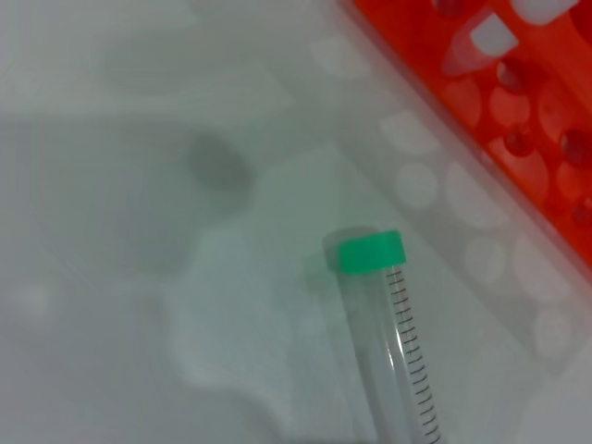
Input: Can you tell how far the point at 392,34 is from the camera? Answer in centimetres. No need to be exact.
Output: Approx. 19 centimetres.
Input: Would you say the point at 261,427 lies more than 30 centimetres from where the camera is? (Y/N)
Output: N.
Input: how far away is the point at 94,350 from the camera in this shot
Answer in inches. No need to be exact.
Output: Approx. 6 inches.
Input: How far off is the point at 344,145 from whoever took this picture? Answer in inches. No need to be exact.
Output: Approx. 8 inches.
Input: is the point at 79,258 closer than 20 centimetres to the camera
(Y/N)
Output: Y.
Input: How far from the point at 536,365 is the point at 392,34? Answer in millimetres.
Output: Approx. 125 millimetres.
